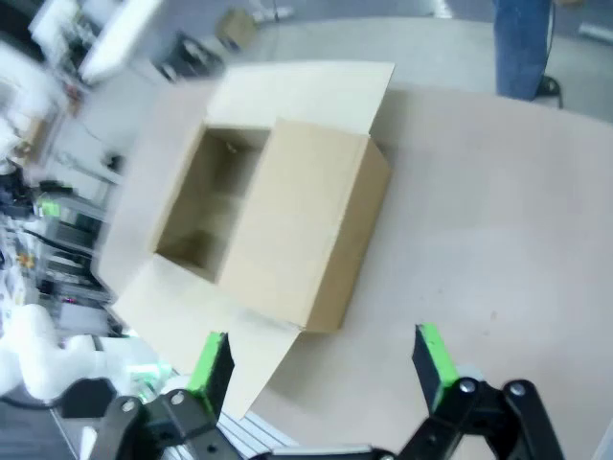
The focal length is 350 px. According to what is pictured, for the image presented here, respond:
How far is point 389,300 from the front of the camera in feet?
1.472

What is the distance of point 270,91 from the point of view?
1.733ft

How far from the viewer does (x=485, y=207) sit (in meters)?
0.411

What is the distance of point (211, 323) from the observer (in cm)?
45.1

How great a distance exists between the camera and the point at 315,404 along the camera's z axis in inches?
18.26

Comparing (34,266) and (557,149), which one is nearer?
(557,149)

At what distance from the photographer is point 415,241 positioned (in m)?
0.450

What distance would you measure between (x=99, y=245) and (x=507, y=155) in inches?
92.07

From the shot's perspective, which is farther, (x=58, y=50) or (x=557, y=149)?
(x=58, y=50)

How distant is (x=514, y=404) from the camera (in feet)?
0.261

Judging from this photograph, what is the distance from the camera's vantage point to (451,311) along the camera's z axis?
0.403m

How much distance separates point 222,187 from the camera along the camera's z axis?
2.172ft

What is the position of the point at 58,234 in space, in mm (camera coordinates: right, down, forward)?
(-1552, -26, 1774)

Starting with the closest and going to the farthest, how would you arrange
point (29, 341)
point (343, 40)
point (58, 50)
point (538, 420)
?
point (538, 420), point (29, 341), point (343, 40), point (58, 50)

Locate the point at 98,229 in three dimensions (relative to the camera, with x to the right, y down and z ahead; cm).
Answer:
(-149.0, -6.4, 215.7)

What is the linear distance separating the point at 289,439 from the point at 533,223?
464mm

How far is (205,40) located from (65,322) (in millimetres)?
2534

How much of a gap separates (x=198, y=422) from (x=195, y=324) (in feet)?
1.319

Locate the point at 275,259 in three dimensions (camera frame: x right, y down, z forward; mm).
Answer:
(-38, 24, 405)

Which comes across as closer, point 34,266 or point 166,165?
point 166,165

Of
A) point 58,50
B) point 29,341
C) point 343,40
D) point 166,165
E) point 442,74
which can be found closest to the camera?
point 29,341

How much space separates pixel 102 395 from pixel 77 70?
4139 millimetres

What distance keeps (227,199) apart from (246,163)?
0.078 metres
